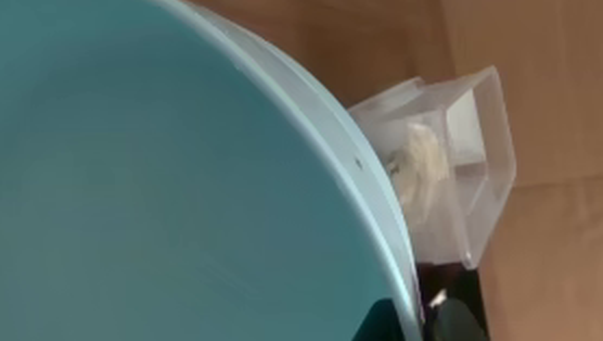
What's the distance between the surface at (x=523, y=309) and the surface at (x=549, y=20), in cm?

roughly 45.5 cm

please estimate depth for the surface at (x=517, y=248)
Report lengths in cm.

roughly 109.3 cm

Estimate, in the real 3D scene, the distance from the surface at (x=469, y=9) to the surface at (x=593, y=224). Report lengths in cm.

roughly 38.0 cm

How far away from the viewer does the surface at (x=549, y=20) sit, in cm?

roughly 100.4 cm

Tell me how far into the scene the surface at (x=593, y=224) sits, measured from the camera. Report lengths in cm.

roughly 103.6 cm

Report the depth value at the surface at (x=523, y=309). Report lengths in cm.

roughly 110.5 cm

